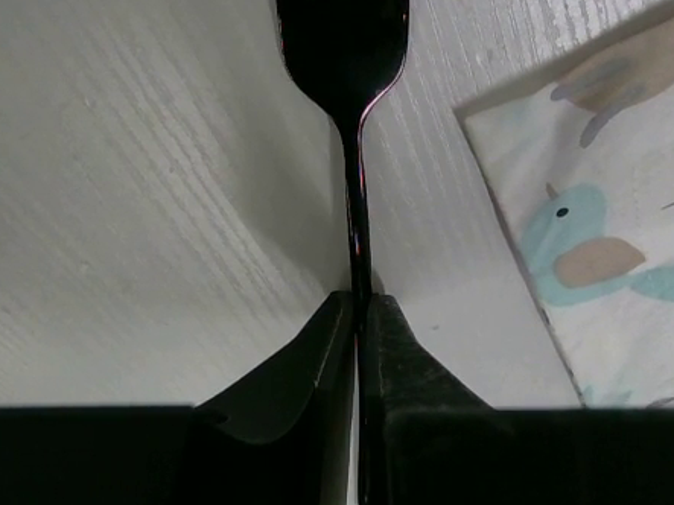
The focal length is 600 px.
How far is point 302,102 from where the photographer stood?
11.7cm

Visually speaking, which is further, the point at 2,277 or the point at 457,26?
the point at 2,277

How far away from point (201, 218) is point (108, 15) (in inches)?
1.75

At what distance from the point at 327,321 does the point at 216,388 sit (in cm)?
6.1

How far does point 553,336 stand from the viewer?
0.159m

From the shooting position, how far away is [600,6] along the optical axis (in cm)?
10.7

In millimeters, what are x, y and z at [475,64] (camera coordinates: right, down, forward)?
(27, -37, 113)

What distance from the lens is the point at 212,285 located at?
144 mm

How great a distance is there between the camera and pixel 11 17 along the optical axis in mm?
107

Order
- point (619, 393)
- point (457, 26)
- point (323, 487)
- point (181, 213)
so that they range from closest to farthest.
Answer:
1. point (323, 487)
2. point (457, 26)
3. point (181, 213)
4. point (619, 393)

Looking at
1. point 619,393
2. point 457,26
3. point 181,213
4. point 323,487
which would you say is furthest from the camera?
point 619,393

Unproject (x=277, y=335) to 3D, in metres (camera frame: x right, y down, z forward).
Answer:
(-0.015, 0.021, 0.155)

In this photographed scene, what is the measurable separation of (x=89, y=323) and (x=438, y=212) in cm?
8.9

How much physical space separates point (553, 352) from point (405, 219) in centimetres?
6.4

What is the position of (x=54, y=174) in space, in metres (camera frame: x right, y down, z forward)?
(-0.058, -0.016, 0.126)

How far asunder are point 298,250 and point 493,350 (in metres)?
0.063

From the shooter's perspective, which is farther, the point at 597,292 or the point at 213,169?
the point at 597,292

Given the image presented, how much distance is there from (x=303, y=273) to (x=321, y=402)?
6.4 cm

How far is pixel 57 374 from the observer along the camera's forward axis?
161mm

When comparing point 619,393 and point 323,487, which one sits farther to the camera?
point 619,393

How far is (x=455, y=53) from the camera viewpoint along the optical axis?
11.2 centimetres

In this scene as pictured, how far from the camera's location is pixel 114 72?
0.113 metres

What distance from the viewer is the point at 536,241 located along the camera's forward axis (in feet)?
0.456
